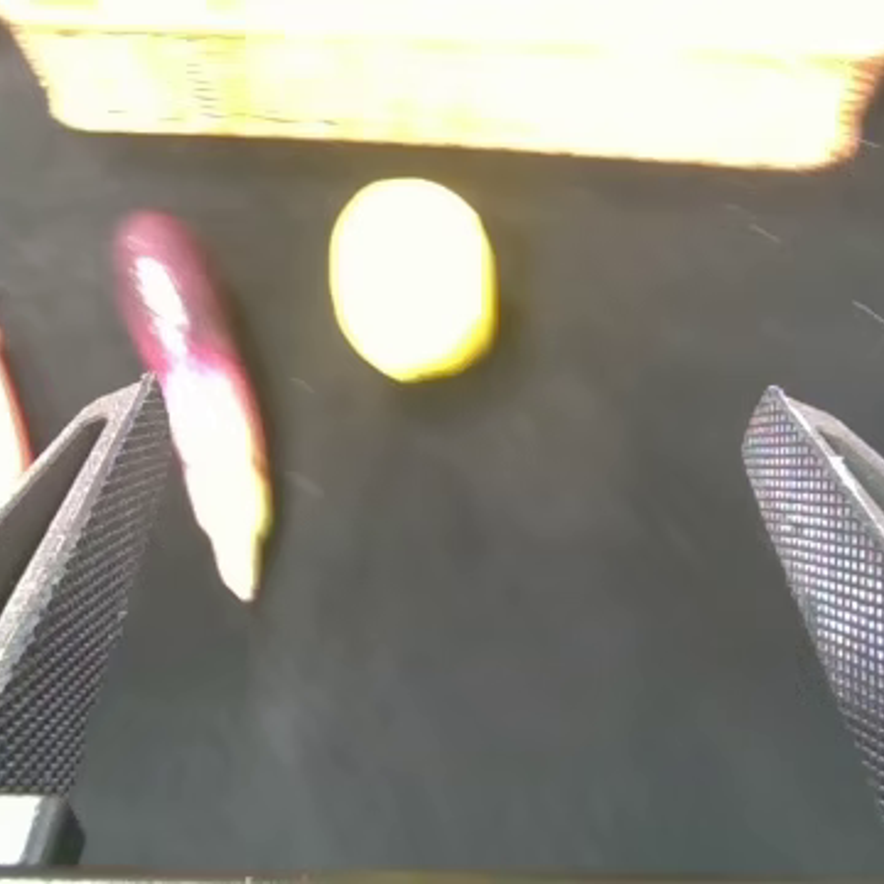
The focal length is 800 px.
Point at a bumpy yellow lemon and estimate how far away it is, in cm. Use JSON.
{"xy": [411, 244], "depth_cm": 30.6}
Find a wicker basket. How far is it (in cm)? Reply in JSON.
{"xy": [693, 82], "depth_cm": 33.6}
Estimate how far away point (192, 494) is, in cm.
32.5
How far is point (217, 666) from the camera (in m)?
0.30
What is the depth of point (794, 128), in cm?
34.8
